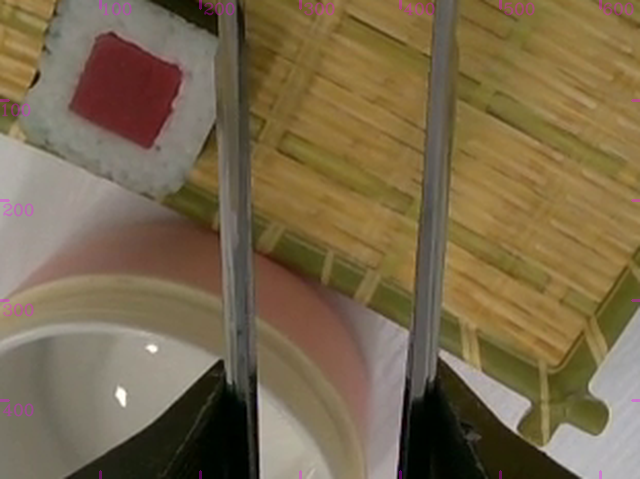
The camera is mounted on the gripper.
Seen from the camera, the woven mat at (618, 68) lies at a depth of 191mm.
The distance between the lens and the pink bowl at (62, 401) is 247mm.
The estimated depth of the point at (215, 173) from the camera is 214mm.
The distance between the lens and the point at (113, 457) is 96mm.
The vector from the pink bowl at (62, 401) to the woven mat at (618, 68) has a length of 184mm.
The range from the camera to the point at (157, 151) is 188mm.
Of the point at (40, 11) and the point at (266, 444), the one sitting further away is the point at (266, 444).
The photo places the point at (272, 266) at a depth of 219mm.
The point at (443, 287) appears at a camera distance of 215mm.
